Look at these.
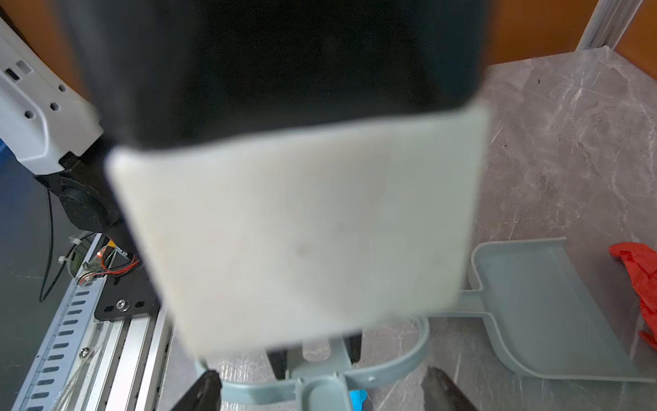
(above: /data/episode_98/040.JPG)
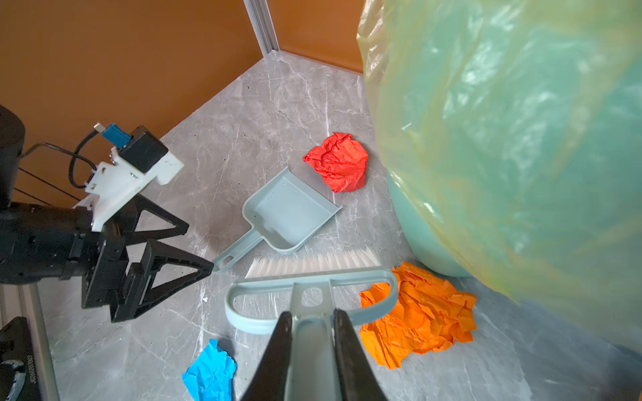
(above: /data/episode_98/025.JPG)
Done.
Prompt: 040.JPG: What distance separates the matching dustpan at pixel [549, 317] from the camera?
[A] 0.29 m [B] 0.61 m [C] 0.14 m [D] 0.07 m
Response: [A]

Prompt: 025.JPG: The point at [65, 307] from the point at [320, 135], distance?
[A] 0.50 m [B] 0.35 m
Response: [A]

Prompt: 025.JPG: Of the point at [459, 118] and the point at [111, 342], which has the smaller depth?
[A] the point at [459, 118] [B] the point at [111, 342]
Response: [A]

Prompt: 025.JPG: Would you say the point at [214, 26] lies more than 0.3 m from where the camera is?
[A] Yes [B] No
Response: [A]

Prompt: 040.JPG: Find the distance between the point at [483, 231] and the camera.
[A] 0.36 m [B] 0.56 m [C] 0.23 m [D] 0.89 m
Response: [A]

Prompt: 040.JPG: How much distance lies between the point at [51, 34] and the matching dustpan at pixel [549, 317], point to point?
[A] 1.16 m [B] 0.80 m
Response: [B]

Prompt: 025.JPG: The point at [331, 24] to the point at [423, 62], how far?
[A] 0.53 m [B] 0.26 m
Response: [A]

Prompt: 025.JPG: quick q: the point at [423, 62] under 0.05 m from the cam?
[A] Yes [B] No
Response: [B]

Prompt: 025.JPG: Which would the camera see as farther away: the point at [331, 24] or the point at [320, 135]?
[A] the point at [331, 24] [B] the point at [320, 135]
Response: [A]

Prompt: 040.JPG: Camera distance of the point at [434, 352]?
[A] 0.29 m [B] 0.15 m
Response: [A]

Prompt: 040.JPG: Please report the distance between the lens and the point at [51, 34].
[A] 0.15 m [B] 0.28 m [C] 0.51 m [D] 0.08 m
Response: [C]

